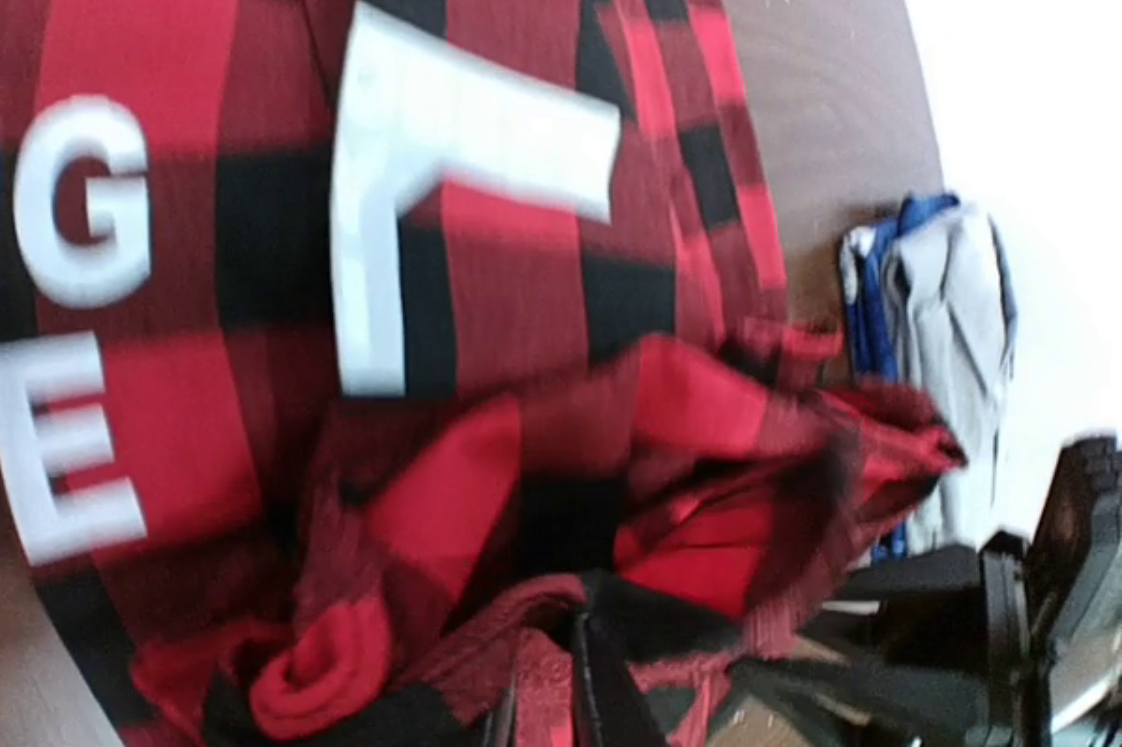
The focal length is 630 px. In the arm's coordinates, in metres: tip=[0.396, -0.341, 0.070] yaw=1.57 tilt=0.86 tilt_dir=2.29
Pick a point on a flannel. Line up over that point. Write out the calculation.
Flannel: at (274, 558)
Going straight down, the gripper lands at: (449, 596)
Error right in the image ≈ -0.027 m
Error up in the image ≈ 0.004 m
Image right, in the arm's axes = (cos(yaw), sin(yaw)) = (cos(1.57), sin(1.57)) = (0.001, 1.000)
Image up, in the arm's axes = (-sin(yaw), cos(yaw)) = (-1.000, 0.001)
Move = error right × image right + error up × image up = -0.027 × (0.001, 1.000) + 0.004 × (-1.000, 0.001) = (-0.004, -0.027) m
Target = tip + move = (0.396, -0.341) + (-0.004, -0.027) = (0.392, -0.368) m
Distance to move = √((-0.004)² + (-0.027)²) = 0.027 m
Already lined up (within 0.02 m)? 0.027 ≥ 0.02, so no
